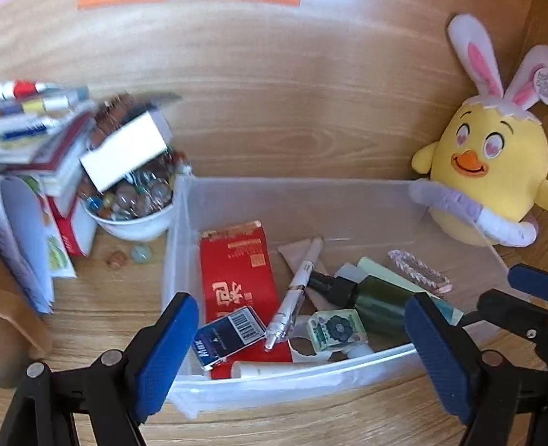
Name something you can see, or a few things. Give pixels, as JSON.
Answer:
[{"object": "stacked clutter", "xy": [34, 135]}]

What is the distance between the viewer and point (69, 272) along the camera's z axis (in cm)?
22.8

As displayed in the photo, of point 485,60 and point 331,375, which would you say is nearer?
point 331,375

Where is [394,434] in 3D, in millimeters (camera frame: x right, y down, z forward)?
(82, 153, 162)

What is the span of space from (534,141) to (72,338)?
0.472 meters

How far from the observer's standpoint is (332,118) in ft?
1.038

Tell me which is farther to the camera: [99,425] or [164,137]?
[164,137]

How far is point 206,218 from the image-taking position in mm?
255

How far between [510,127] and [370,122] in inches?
6.54

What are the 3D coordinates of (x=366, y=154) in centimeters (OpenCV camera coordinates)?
(11.5, -8.6, 35.6)

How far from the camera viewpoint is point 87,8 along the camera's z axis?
179 mm

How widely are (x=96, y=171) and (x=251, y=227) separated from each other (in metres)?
0.141

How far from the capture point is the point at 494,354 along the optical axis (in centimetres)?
6.3

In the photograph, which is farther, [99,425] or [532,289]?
[532,289]

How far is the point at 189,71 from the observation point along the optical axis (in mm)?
251

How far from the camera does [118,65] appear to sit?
22.8 cm

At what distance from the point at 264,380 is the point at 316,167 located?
275 mm

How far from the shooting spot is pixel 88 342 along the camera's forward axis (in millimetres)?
191
